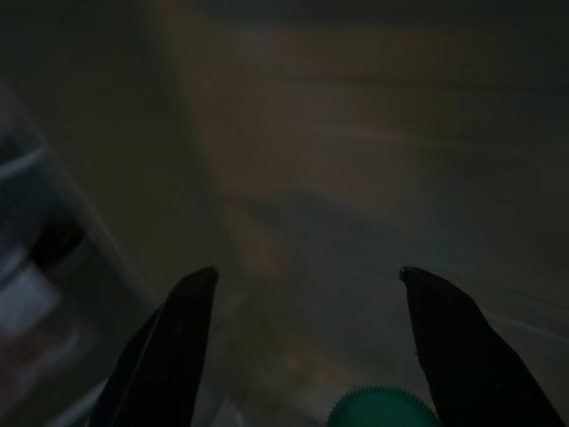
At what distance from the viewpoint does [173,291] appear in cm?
8.7

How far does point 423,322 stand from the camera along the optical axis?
0.093 metres

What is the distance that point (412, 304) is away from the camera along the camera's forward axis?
0.099 meters

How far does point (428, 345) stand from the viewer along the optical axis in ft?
0.292

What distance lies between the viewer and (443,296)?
87 millimetres

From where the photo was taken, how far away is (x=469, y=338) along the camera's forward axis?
0.077 metres
